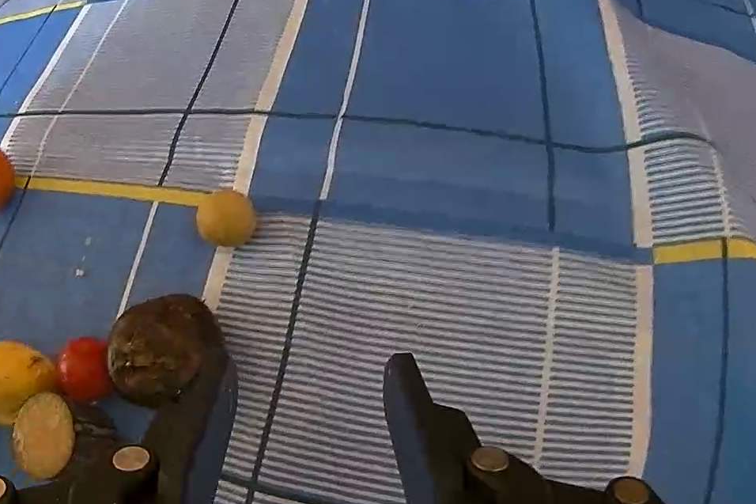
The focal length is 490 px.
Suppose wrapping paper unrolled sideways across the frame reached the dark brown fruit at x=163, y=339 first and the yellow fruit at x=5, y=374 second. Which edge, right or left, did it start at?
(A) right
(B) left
A
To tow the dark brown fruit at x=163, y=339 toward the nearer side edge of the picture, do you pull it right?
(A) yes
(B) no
B
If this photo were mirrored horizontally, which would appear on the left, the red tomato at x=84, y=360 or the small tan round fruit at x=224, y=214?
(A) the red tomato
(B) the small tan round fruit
B
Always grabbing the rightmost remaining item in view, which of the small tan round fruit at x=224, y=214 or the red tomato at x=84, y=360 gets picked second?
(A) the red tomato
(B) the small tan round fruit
A
